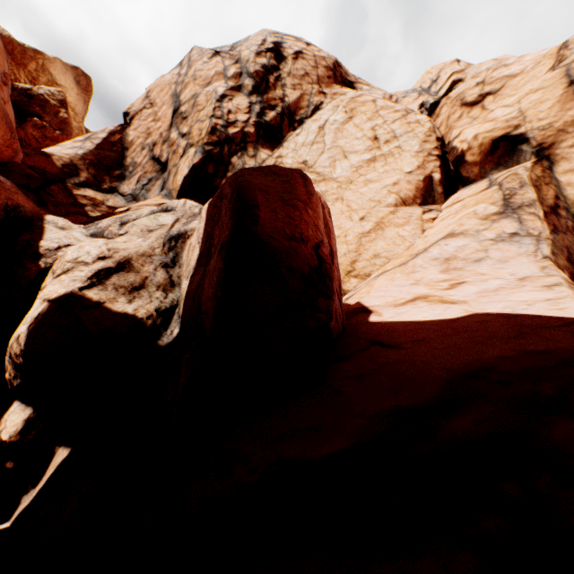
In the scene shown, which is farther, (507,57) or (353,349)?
(507,57)

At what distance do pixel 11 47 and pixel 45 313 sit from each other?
6872 centimetres

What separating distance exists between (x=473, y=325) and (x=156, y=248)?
6.56 metres

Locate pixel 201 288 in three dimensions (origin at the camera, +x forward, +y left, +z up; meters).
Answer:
(4.64, 1.39, -0.02)

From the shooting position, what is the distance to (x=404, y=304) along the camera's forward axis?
6102 millimetres

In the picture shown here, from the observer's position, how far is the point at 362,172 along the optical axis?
16.0 m

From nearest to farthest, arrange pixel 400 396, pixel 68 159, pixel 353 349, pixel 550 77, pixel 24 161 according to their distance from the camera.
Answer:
pixel 400 396 → pixel 353 349 → pixel 550 77 → pixel 24 161 → pixel 68 159

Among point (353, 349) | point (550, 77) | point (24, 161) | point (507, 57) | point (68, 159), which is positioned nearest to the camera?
point (353, 349)

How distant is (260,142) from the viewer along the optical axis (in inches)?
723

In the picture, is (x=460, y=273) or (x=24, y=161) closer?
(x=460, y=273)

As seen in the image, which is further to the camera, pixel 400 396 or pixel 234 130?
pixel 234 130

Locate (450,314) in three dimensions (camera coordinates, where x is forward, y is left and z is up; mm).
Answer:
(5027, -2867, -479)

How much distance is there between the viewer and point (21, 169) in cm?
1642

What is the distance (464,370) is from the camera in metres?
3.42

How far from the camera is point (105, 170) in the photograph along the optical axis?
21.0 m

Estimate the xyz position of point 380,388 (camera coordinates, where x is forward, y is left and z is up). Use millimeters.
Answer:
(3520, -1149, -1248)

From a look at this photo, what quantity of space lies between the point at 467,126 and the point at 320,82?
10.9m

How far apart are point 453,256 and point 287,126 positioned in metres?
15.6

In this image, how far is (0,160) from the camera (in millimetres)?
12602

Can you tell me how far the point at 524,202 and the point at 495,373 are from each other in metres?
9.53

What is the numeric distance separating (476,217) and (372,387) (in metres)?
8.92

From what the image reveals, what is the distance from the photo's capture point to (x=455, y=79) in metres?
20.8

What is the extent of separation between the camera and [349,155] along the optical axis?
17.2 metres
